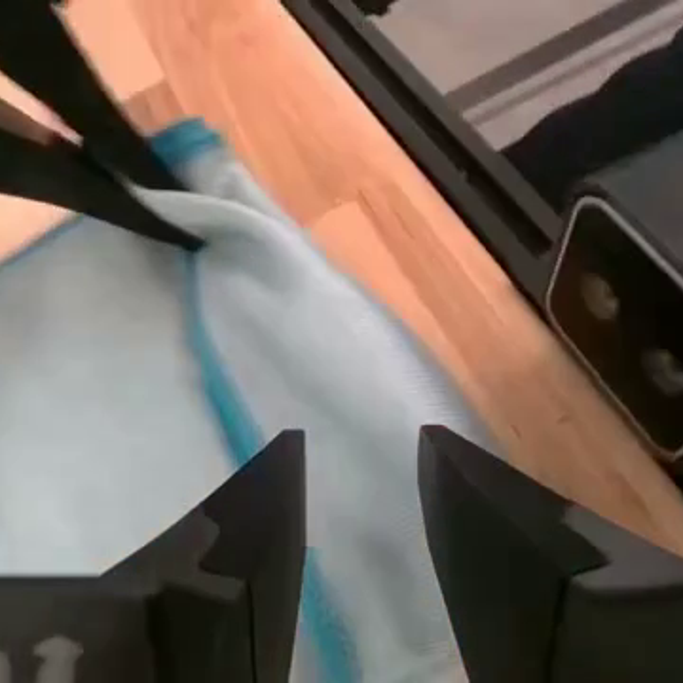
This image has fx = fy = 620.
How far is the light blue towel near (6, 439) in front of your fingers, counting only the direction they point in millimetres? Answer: 64 millimetres
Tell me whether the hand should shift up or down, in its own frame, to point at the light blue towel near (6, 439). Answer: down
